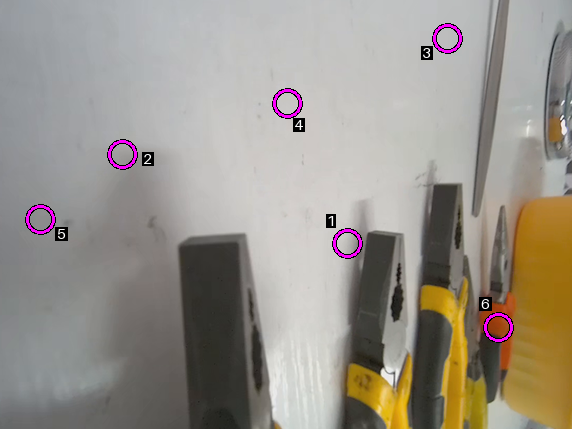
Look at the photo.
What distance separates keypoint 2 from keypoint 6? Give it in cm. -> 31.4
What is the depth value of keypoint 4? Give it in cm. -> 11.2
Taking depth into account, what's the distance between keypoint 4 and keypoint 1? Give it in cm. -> 6.0
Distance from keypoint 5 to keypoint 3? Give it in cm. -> 21.9
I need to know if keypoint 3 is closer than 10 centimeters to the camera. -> No.
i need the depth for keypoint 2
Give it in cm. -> 7.4
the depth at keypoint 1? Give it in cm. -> 14.5
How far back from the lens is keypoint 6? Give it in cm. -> 29.1
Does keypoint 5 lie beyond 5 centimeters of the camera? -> Yes.
